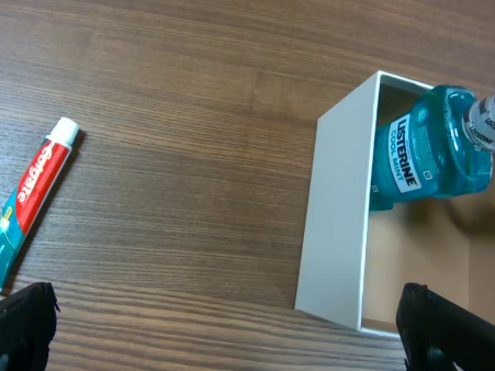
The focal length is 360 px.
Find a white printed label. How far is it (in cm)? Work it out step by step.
Pixel: (405, 175)
Edges: (396, 120), (407, 191)
Span in the image = √((407 - 396)² + (191 - 120)²) = 72 px
Actual span ≈ 5.2 cm
Distance from the camera = focal length · actual span / span in the image = 360 · 5.2 / 72 = 26.0 cm
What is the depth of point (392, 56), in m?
0.403
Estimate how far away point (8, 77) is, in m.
0.310
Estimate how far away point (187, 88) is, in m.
0.342
